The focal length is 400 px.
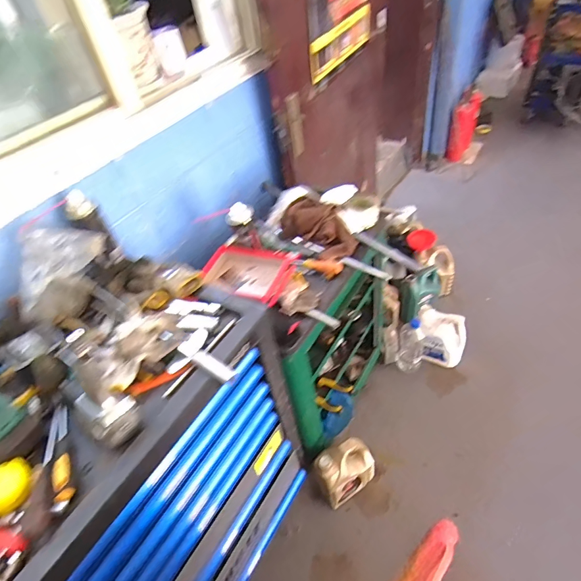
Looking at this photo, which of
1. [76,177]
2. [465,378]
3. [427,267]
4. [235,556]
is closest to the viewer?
[76,177]

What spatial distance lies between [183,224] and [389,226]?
1.261 m

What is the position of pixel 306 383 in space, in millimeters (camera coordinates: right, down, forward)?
(49, 269, 1135)

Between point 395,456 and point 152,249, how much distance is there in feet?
3.672

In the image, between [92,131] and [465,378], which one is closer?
[92,131]

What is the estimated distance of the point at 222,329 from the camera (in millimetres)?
784

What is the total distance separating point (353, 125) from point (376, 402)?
123.0 cm

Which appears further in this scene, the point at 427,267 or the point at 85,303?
the point at 427,267

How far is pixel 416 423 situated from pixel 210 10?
1604 mm

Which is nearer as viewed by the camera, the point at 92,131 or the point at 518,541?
the point at 92,131

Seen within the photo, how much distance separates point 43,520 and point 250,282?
2.253 ft

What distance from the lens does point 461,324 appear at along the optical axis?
65.56 inches

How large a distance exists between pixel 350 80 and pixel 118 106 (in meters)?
1.018

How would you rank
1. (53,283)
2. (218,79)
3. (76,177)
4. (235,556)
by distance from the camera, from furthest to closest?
(218,79) > (235,556) > (76,177) > (53,283)

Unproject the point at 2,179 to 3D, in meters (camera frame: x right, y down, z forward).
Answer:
(-0.580, -0.221, 0.862)

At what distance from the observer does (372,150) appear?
2.156 m

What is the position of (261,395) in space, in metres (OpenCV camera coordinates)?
(-0.067, 0.250, 0.940)

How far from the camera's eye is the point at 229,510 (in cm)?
101.5

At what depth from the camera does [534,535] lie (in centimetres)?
126.6

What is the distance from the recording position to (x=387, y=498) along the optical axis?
1.406 meters

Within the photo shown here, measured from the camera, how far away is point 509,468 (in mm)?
1415

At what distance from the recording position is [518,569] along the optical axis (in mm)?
1213

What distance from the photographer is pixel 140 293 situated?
0.865 meters
